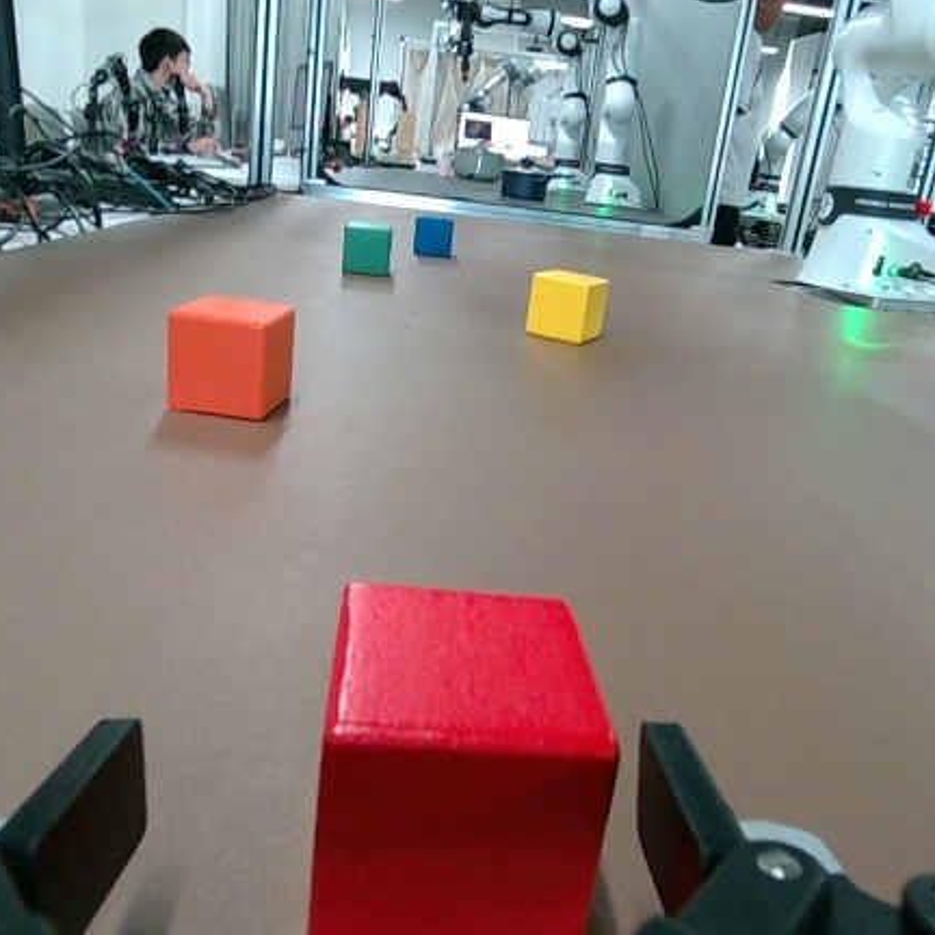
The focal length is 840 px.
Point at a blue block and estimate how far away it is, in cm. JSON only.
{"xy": [431, 230], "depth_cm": 109.9}
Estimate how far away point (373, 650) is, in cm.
15.4
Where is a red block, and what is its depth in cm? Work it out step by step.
Position in the image: (470, 741)
Endpoints: (324, 757), (613, 782)
Apparent size = sqrt((613 - 324)**2 + (782 - 757)**2) = 290 px
Physical size ~ 4.8 cm
Depth = focal length * physical size / apparent size = 840 * 4.8 / 290 = 13.9 cm
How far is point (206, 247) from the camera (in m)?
0.959
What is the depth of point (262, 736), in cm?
19.8
